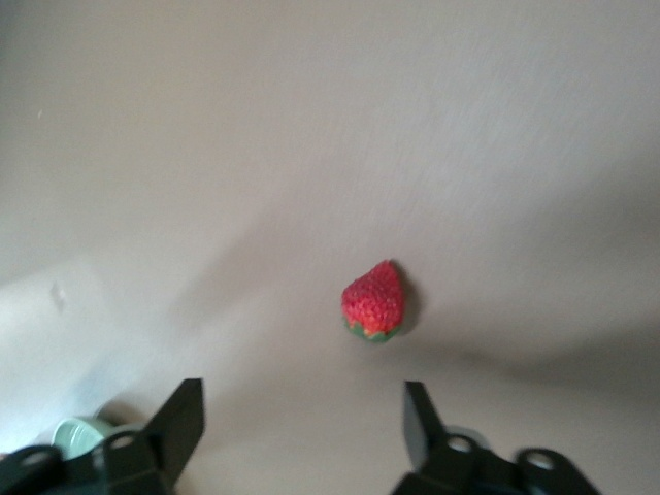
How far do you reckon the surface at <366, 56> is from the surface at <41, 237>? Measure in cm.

41 cm

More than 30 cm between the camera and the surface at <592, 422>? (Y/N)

N

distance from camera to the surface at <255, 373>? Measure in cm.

28 cm

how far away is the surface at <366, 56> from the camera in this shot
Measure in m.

0.19 m

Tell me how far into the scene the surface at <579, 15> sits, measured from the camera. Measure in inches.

6 in

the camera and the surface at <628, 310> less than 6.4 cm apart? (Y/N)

N

